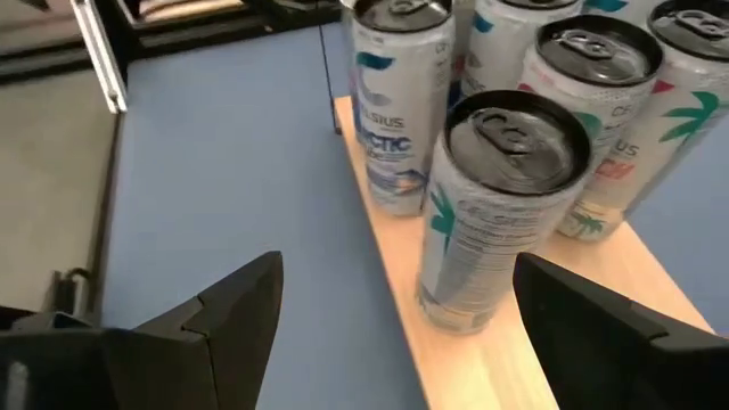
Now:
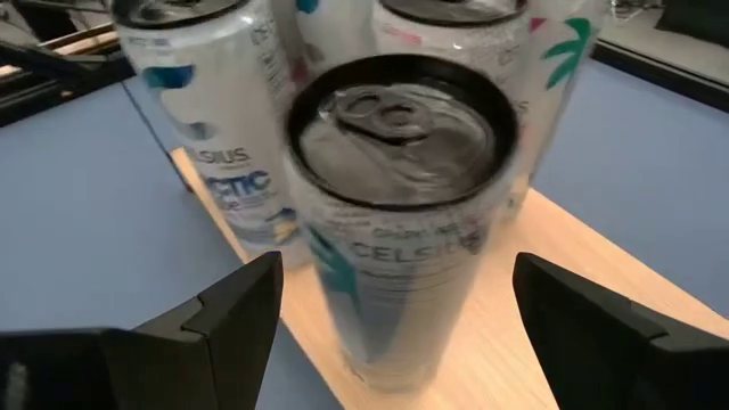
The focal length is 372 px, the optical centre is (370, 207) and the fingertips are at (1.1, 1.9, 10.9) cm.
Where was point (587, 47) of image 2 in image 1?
[711, 117]
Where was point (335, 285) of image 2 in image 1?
[438, 225]
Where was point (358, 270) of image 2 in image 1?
[456, 218]
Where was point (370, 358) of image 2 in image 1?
[439, 291]
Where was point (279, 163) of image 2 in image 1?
[426, 138]
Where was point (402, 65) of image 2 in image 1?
[531, 102]
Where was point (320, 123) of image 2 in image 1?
[465, 125]
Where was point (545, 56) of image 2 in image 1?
[665, 114]
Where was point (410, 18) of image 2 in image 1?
[552, 66]
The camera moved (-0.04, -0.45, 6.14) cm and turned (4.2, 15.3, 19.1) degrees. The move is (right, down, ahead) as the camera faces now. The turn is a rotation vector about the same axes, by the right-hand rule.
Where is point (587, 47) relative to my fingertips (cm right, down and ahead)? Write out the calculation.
Same point in image 1: (711, 117)
Lens distortion: small
Without the rotation = (711, 117) rotated by (-4.2, -15.3, -19.1) degrees = (525, 85)
Parallax in x = 525 - 587 = -62 px
Pixels from centre = 525 - 370 = 155 px
Depth = (focal length * move right - pixels from centre * move ahead) / parallax = (372 * (-0.04) - 155 * 6.14) / (-62) = (-14.88 - 951.7) / (-62) = -966.58 / (-62) = 15.6 cm
Right of the camera = (x - centre x) * depth / focal length = (587 - 370) * 15.6 / 372 = 9.1 cm
Down from the camera = (y - centre y) * depth / focal length = (47 - 207) * 15.6 / 372 = -6.7 cm
From the fingertips = (right, down, depth) - fingertips = (9.1, -6.7, 15.6) - (1.1, 1.9, 10.9) = (8.0, -8.6, 4.7) cm
If I closed now, would that point be between the fingertips? no
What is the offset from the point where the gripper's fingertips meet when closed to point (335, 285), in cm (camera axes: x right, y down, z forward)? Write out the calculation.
Same point in image 1: (438, 225)
Lens distortion: small
Without the rotation = (438, 225) rotated by (-4.2, -15.3, -19.1) degrees = (346, 245)
Parallax in y = 245 - 285 = -40 px
Pixels from centre = 245 - 207 = 38 px
Depth = (focal length * move down - pixels from centre * move ahead) / parallax = (372 * (-0.45) - 38 * 6.14) / (-40) = (-167.4 - 233.32) / (-40) = -400.72 / (-40) = 10.0 cm
Right of the camera = (x - centre x) * depth / focal length = (335 - 370) * 10.0 / 372 = -0.9 cm
Down from the camera = (y - centre y) * depth / focal length = (285 - 207) * 10.0 / 372 = 2.1 cm
From the fingertips = (right, down, depth) - fingertips = (-0.9, 2.1, 10.0) - (1.1, 1.9, 10.9) = (-2.0, 0.2, -0.9) cm
If I closed now, would that point be between the fingertips? yes
